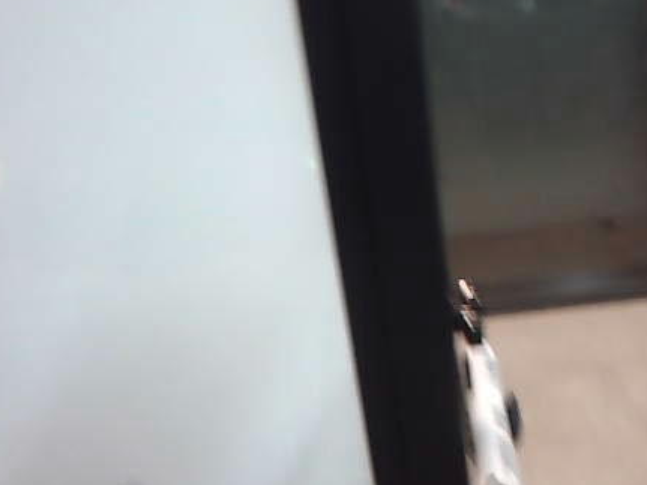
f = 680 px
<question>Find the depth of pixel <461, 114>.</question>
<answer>1897 millimeters.</answer>
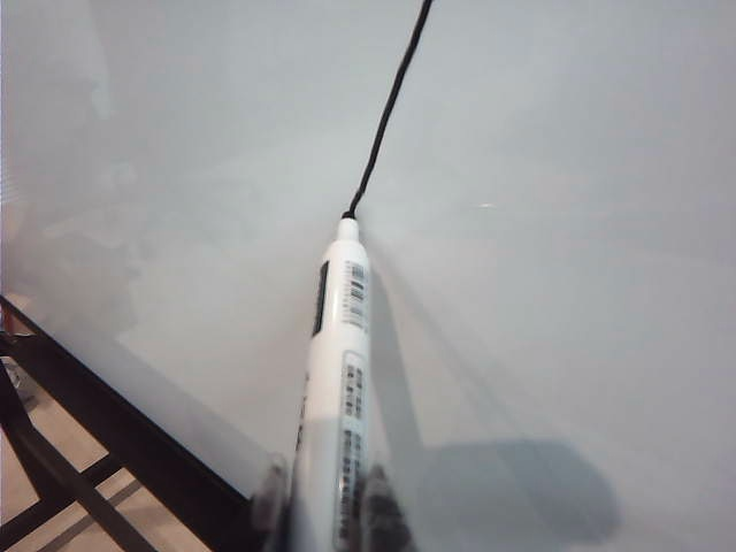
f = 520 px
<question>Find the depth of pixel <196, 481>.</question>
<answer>387 millimeters.</answer>
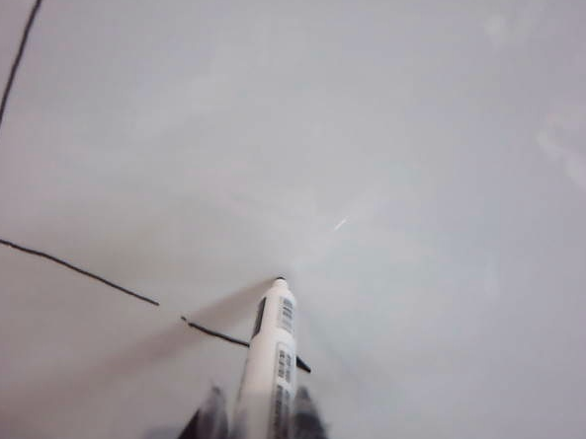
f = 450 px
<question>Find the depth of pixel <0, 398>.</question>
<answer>281 millimeters.</answer>
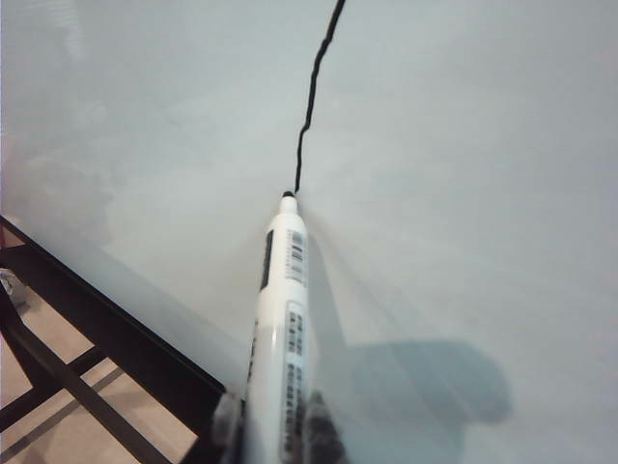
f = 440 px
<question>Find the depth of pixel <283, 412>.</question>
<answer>95 millimeters.</answer>
